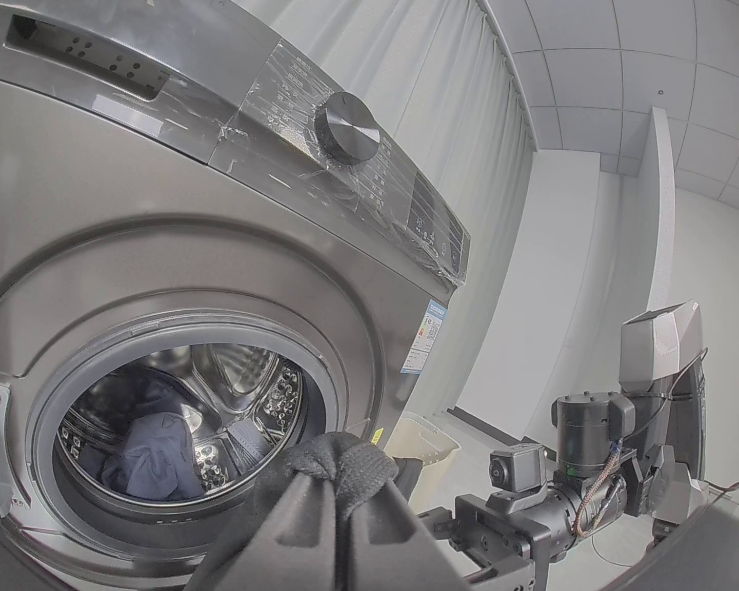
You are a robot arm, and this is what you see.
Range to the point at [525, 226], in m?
about 2.31 metres

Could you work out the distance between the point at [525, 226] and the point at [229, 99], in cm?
about 274 centimetres

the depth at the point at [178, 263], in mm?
about 151 millimetres

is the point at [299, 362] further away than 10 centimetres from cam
yes

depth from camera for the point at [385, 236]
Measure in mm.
about 269 millimetres

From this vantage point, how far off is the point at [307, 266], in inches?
about 9 inches

